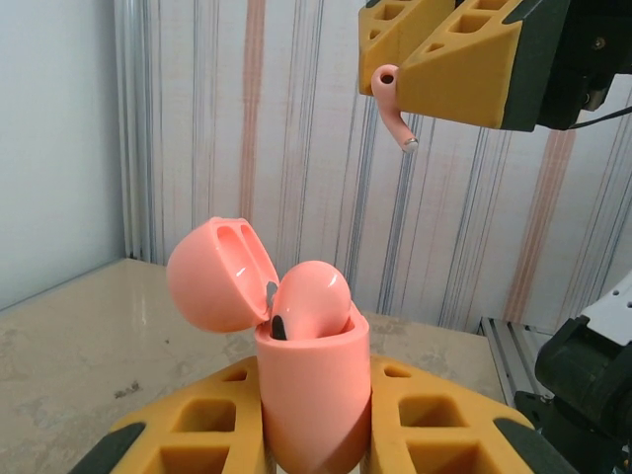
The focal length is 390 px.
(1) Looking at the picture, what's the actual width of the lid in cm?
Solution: 2.2 centimeters
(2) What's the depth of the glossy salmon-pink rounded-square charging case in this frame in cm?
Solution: 6.3 centimeters
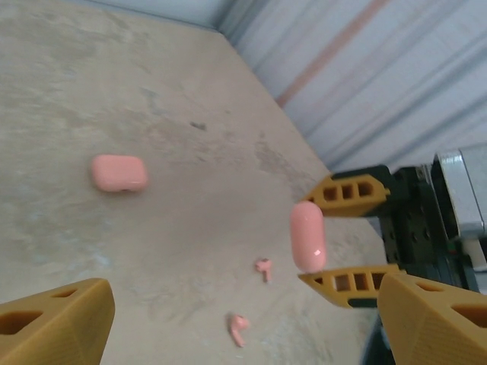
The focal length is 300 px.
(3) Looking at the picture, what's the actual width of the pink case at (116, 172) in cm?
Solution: 5.8 centimeters
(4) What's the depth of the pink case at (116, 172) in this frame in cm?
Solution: 32.4 centimeters
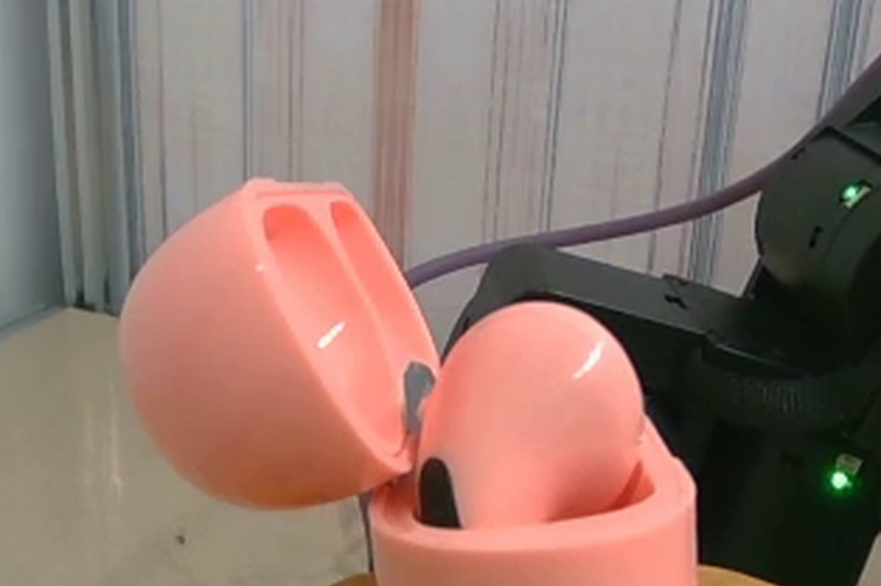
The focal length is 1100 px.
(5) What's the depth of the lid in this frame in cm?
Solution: 7.1 centimeters
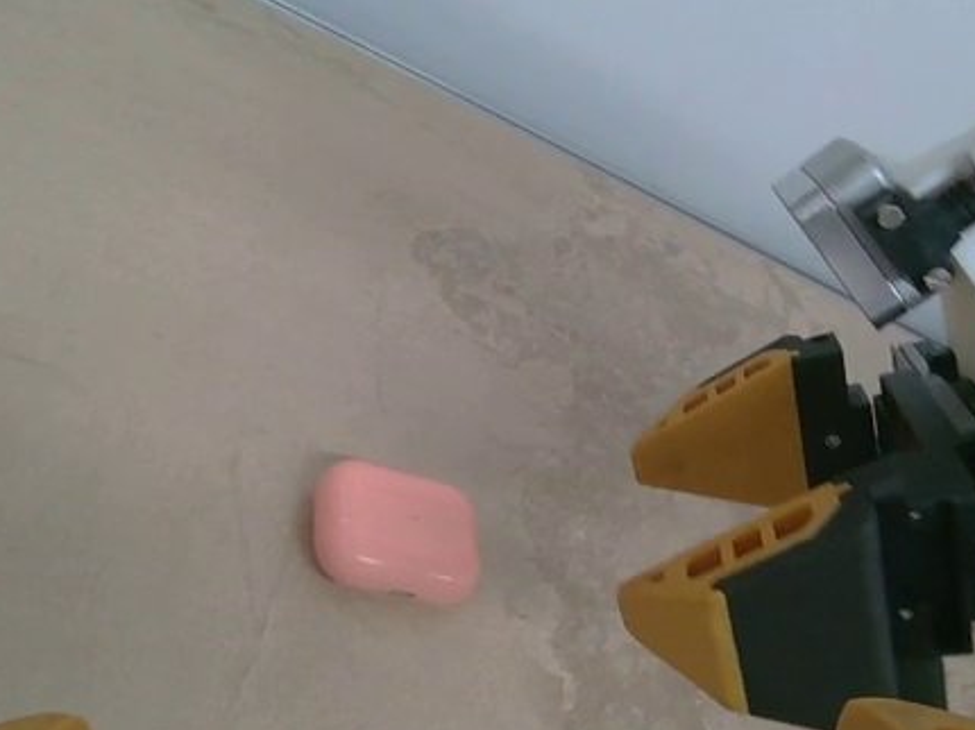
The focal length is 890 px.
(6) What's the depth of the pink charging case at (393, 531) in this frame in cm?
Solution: 28.7 centimeters
